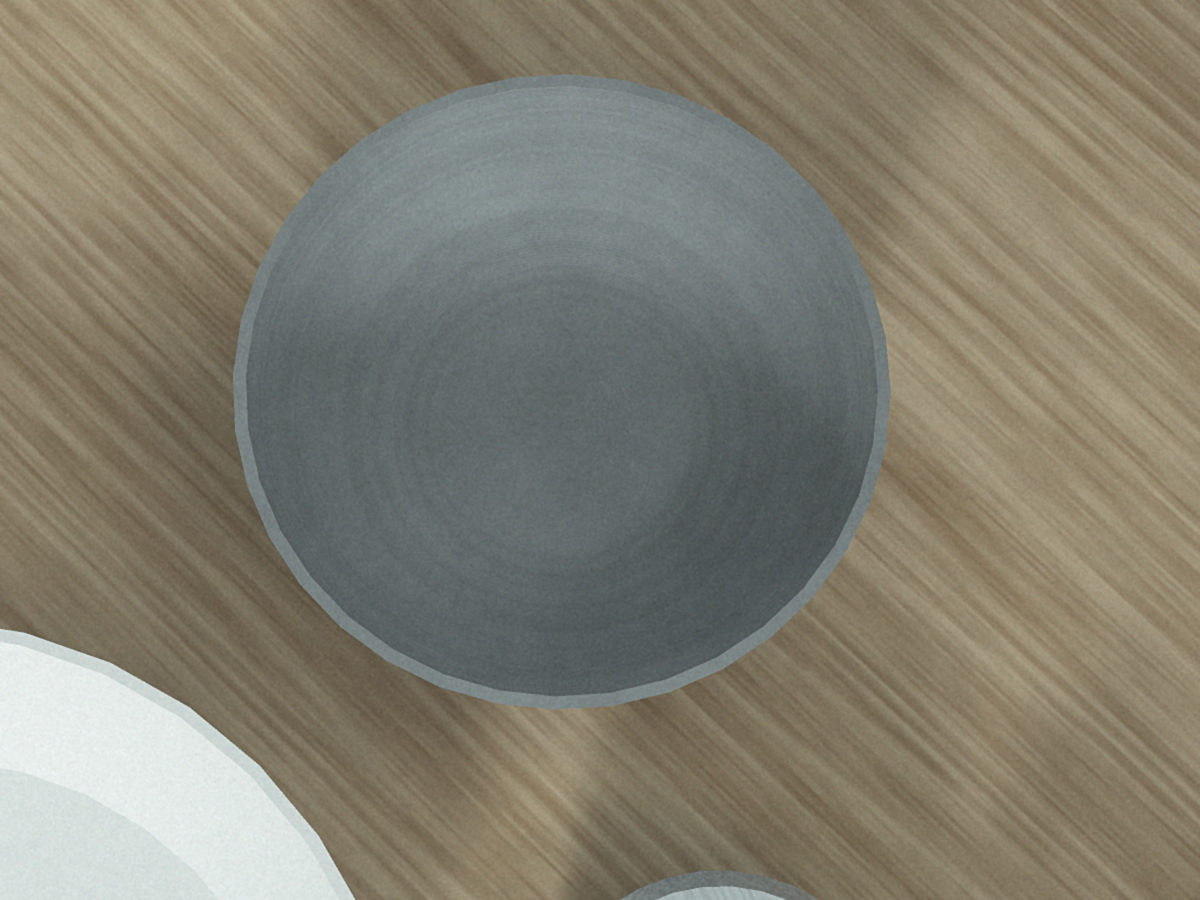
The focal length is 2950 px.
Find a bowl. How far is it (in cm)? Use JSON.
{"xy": [561, 391], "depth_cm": 73.1}
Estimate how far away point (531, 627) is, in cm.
70.7
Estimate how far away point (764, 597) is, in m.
0.69
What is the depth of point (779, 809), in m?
0.71
